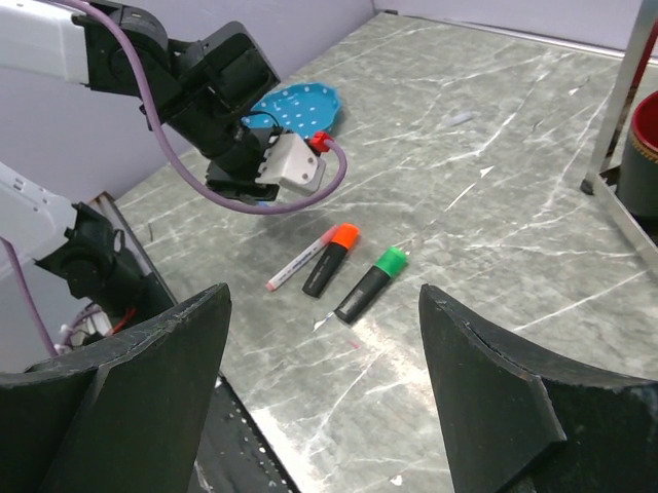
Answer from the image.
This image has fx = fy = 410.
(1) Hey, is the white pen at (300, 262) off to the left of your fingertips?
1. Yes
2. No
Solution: 1
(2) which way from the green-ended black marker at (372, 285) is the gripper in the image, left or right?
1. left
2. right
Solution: 1
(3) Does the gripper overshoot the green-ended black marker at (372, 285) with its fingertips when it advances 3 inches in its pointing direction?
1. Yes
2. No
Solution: 2
